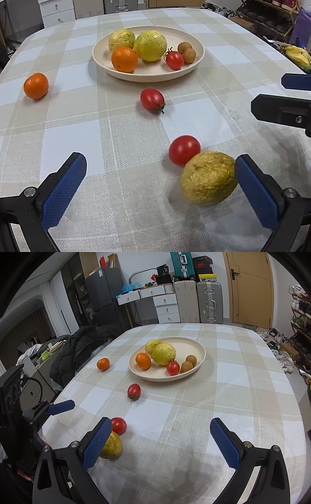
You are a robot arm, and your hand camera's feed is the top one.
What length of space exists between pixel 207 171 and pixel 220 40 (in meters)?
0.38

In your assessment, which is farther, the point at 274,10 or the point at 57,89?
the point at 274,10

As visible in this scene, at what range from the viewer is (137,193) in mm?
170

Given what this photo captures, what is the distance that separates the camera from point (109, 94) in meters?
0.26

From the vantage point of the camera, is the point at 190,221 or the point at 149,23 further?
the point at 149,23

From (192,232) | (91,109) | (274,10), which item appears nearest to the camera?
(192,232)

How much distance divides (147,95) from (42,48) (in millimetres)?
373

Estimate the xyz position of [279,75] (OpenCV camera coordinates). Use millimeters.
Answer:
(270, -102, 306)

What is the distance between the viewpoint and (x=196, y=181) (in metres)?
0.13

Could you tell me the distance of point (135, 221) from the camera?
0.15 meters

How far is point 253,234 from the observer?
0.13 m

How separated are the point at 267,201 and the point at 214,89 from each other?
223 millimetres

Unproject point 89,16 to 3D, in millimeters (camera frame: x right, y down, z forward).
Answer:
(-780, -1257, 1681)

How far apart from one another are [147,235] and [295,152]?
212mm

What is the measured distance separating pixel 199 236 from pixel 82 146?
0.16 m

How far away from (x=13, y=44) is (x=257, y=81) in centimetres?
281.9

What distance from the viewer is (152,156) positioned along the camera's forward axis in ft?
0.65

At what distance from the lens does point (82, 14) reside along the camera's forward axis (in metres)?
1.64

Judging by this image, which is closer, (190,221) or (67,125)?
(190,221)

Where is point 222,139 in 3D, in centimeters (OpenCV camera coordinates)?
(8.1, 1.8, 20.8)

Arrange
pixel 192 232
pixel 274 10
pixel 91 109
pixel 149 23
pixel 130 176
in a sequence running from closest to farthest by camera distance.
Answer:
pixel 192 232
pixel 130 176
pixel 91 109
pixel 149 23
pixel 274 10

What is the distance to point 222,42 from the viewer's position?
381mm

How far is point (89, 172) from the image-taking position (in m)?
0.18
